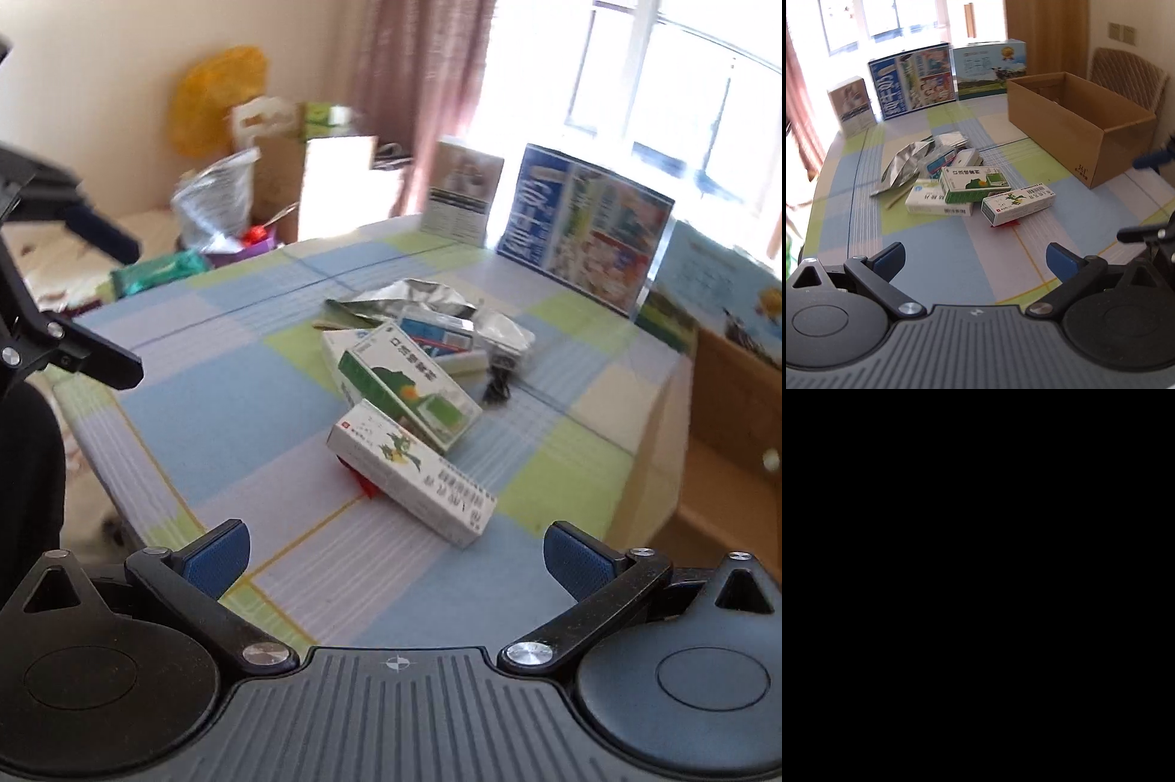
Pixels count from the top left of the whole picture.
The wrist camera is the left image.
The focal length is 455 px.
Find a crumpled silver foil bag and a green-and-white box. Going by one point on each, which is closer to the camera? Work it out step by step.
Crumpled silver foil bag: pixel (398, 297), depth: about 48.3 cm
Green-and-white box: pixel (407, 386), depth: about 35.3 cm
Comparison: 35.3 < 48.3
Closer: green-and-white box
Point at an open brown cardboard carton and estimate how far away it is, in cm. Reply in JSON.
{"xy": [760, 434], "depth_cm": 39.3}
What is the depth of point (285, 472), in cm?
32.9
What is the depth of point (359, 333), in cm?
45.2
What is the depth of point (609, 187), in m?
0.577
